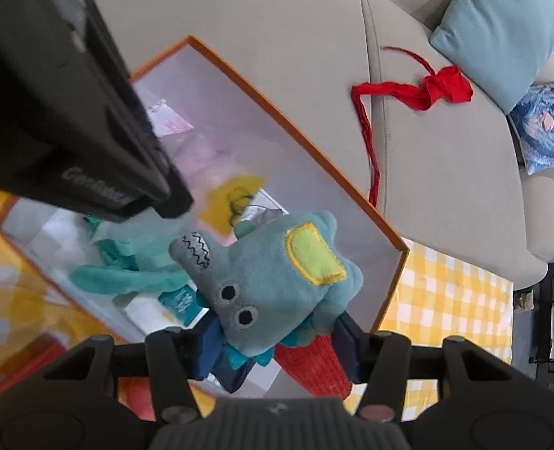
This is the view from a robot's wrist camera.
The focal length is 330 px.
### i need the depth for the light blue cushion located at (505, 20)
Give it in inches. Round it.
Approximately 24 in.

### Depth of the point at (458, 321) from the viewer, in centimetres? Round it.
It's roughly 55 cm from the lens.

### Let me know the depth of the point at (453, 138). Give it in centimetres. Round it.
It's about 63 cm away.

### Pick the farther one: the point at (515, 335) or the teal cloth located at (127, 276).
The point at (515, 335) is more distant.

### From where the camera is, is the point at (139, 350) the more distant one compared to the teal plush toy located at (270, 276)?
No

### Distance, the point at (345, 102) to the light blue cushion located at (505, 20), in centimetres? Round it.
Straight line: 60 cm.

